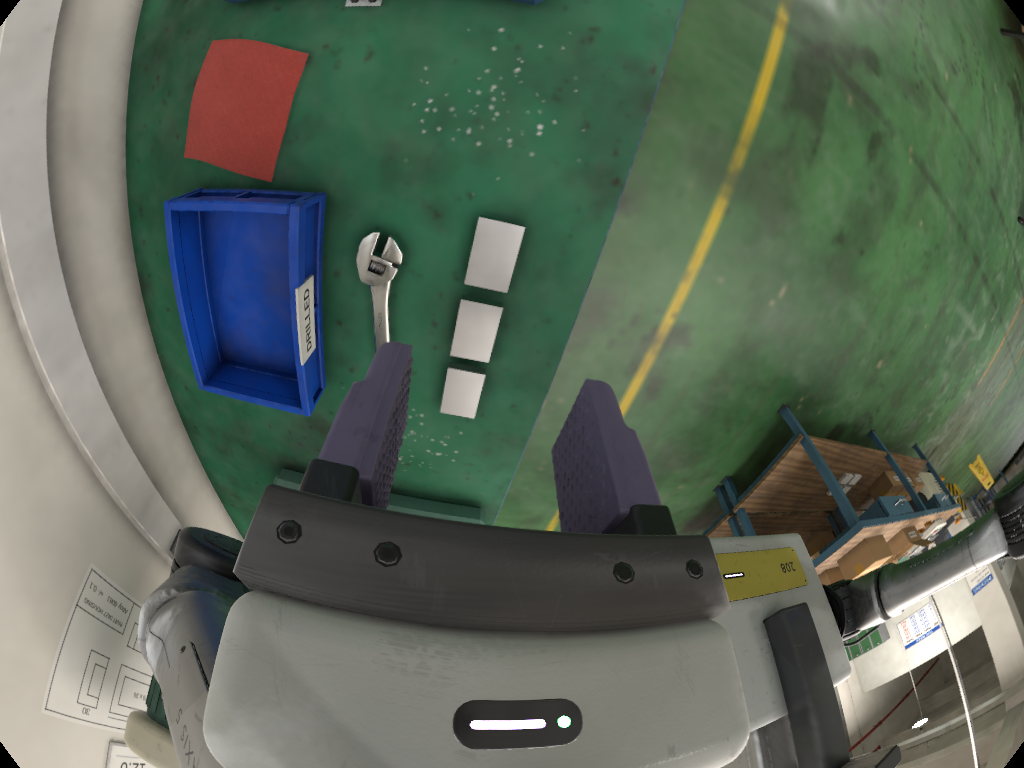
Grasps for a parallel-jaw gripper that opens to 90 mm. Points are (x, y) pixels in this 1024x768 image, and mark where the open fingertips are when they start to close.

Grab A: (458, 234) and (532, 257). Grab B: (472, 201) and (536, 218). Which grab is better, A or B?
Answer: A

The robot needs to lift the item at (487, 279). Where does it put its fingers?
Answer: [[463, 246], [525, 259]]

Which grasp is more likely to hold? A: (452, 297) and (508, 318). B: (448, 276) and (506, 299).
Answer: A

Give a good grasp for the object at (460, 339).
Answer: [[447, 321], [503, 333]]

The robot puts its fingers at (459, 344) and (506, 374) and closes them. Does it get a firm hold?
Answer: No

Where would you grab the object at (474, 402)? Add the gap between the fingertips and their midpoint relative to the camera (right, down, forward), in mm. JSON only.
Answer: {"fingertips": [[438, 384], [487, 393]], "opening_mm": 70, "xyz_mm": [-68, 7, 520]}

